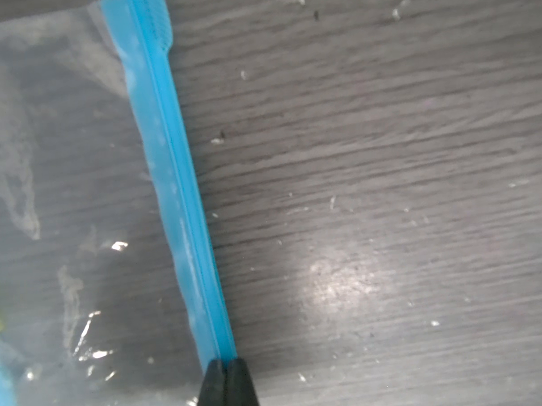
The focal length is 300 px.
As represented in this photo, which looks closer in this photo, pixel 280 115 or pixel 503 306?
pixel 280 115

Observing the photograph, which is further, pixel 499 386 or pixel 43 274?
pixel 499 386

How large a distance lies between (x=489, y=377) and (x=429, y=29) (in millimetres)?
99

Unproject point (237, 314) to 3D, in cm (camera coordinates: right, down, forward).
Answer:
(-1.0, 3.1, 8.8)

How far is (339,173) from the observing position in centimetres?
8.3

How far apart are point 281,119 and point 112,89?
0.042 m

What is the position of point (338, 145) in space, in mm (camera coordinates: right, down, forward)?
(16, -14, 81)

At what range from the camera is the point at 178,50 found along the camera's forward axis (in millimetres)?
69

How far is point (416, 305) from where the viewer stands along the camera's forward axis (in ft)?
0.315

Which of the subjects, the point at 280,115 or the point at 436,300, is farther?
the point at 436,300

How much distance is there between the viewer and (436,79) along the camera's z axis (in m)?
0.081

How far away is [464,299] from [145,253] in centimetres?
9.3

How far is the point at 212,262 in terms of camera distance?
0.079m

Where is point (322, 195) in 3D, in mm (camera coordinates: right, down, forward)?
(13, -2, 83)

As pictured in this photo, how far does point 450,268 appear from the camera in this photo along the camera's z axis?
9.5cm

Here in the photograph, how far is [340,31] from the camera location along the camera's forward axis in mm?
75

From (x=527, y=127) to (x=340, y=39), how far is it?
0.053 m

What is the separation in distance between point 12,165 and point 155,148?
3.7 cm

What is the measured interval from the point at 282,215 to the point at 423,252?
4.1 centimetres

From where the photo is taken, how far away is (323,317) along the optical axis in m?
0.092

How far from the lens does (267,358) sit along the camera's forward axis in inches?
3.65
